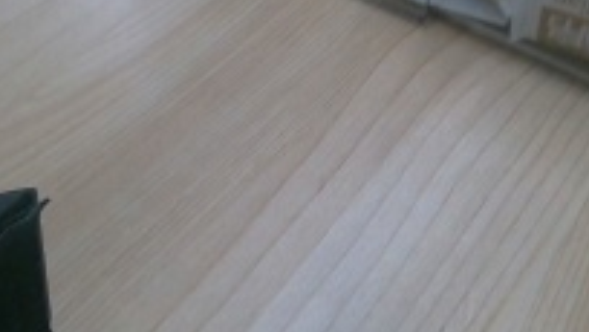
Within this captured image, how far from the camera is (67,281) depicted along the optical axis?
0.620 feet

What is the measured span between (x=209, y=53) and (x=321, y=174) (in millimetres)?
71

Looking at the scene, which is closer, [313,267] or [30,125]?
[313,267]

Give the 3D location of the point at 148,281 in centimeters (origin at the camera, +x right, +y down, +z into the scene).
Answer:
(-4.5, 3.5, 18.9)

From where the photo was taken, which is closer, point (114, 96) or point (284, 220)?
point (284, 220)

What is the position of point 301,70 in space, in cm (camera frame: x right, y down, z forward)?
(0.2, -3.6, 23.7)

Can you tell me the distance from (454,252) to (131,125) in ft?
0.390

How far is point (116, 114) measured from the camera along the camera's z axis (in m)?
0.227

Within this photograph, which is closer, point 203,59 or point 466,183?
point 466,183

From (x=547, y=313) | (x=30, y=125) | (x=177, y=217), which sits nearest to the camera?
(x=547, y=313)

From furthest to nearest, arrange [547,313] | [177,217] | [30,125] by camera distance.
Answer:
[30,125]
[177,217]
[547,313]

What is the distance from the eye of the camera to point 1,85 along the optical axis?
23.7cm

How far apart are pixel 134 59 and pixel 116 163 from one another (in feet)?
0.163

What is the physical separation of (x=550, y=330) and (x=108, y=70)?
0.580 feet

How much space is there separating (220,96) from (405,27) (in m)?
0.078

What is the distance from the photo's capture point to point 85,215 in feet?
0.664

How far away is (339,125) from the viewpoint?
221 millimetres

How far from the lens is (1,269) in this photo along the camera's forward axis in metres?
0.079

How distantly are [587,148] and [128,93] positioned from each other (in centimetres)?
16.2

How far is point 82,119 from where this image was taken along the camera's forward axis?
0.226m

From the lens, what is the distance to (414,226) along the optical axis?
198 mm

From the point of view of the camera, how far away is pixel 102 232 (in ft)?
0.651

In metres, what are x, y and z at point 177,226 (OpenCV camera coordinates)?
(-0.038, 0.020, 0.199)
